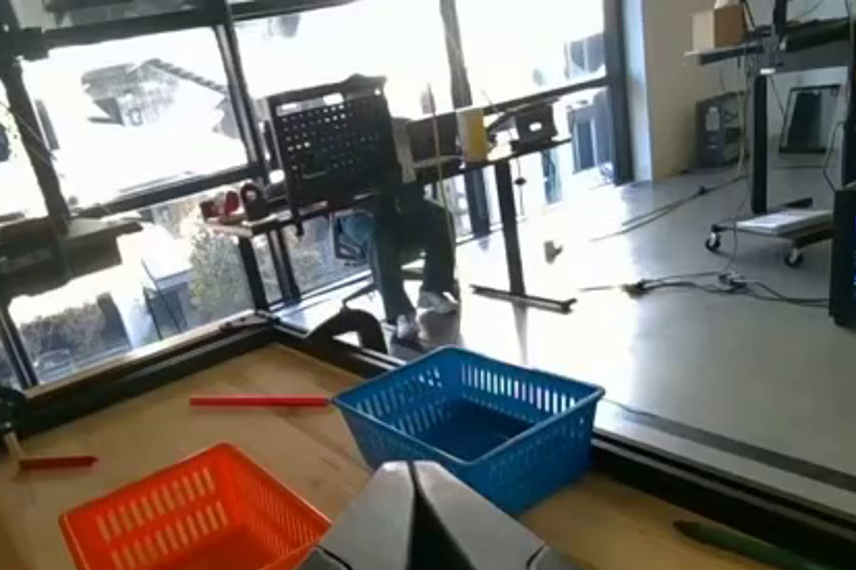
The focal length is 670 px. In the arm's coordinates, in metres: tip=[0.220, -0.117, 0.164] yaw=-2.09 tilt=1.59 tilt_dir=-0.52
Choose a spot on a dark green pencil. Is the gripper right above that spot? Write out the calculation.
Dark green pencil: at (705, 535)
Going straight down, the gripper lands: below the image
Offset right in the image ≈ 0.140 m
Offset up in the image ≈ 0.202 m
Image right, in the arm's axes = (cos(yaw), sin(yaw)) = (cos(-2.09), sin(-2.09)) = (-0.496, -0.868)
Image up, in the arm's axes = (-sin(yaw), cos(yaw)) = (0.868, -0.496)
Move = offset right * image right + offset up * image up = 0.140 * (-0.496, -0.868) + 0.202 * (0.868, -0.496) = (0.106, -0.222) m
Target = tip + move = (0.220, -0.117) + (0.106, -0.222) = (0.326, -0.339) m
Length of the move = sqrt(0.106^2 + (-0.222)^2) = 0.246 m
Lined up (within 0.02 m)? 0.246 >= 0.02, so no
